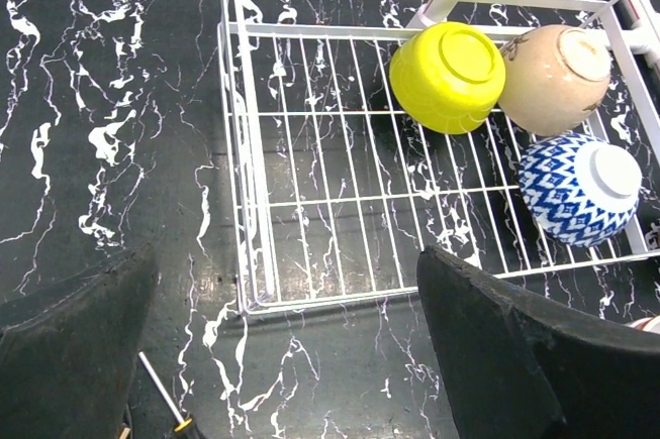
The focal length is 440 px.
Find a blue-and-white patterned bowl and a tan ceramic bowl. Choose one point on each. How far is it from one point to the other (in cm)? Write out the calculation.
Blue-and-white patterned bowl: at (579, 172), depth ~ 38.9 cm
Tan ceramic bowl: at (555, 60), depth ~ 40.6 cm
Gap in the image plane ~ 10.7 cm
Depth gap = 40.6 - 38.9 = 1.7 cm
Total distance = sqrt(gap in the image plane**2 + depth gap**2) = sqrt(10.7**2 + 1.7**2) = 10.8 cm
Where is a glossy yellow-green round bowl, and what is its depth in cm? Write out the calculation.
Location: (448, 73)
Edges: (414, 119), (482, 33)
Size in the image = sqrt((482 - 414)**2 + (119 - 33)**2) = 110 px
Actual size ~ 10.1 cm
Depth = focal length * actual size / size in the image = 440 * 10.1 / 110 = 40.4 cm
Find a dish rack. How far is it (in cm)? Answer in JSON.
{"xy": [359, 187], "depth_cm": 43.6}
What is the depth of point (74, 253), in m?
0.357
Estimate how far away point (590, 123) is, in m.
0.536
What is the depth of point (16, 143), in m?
0.373
